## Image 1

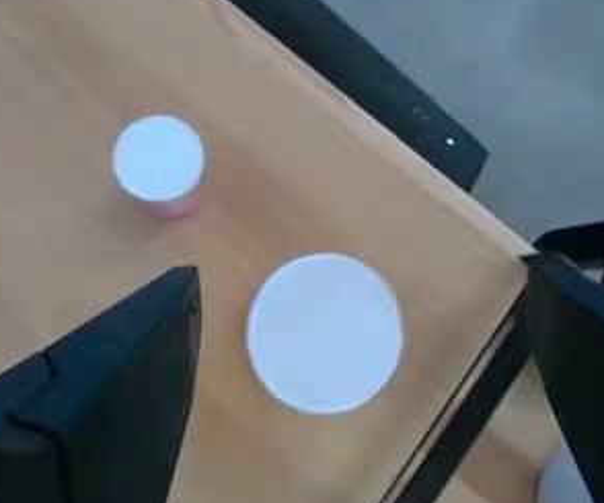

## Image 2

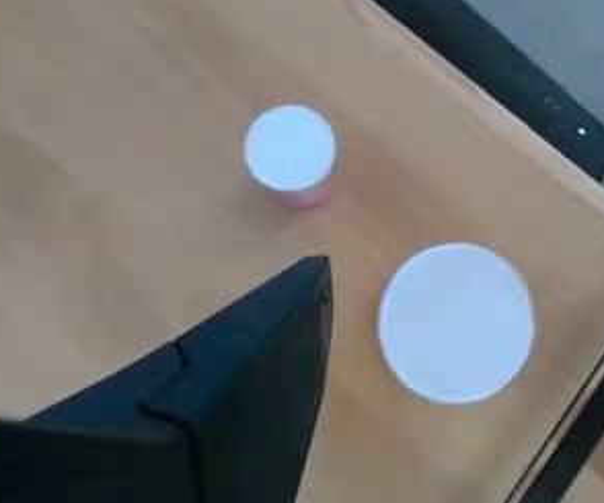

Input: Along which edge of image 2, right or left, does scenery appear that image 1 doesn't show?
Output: left
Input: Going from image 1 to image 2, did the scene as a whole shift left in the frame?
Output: no
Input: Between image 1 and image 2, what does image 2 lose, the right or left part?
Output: right
